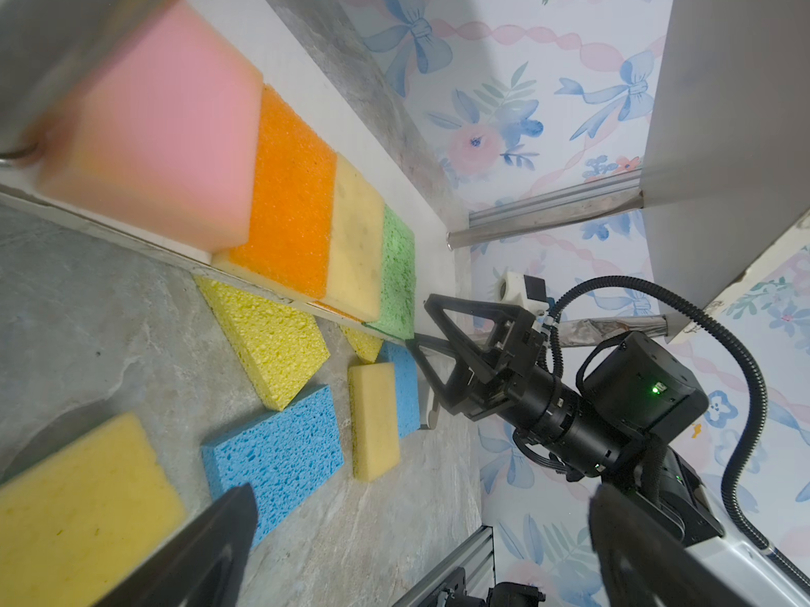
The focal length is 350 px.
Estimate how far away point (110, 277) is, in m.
0.20
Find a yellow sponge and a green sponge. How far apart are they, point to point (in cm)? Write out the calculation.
Yellow sponge: pixel (275, 338), depth: about 28.6 cm
Green sponge: pixel (393, 323), depth: about 32.5 cm
Difference across the image: about 9.4 cm
Depth difference = 32.5 - 28.6 = 3.9 cm
Total distance = sqrt(difference across the image^2 + depth difference^2) = sqrt(9.4^2 + 3.9^2) = 10.2 cm
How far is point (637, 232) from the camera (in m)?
0.80
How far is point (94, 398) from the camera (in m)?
0.19
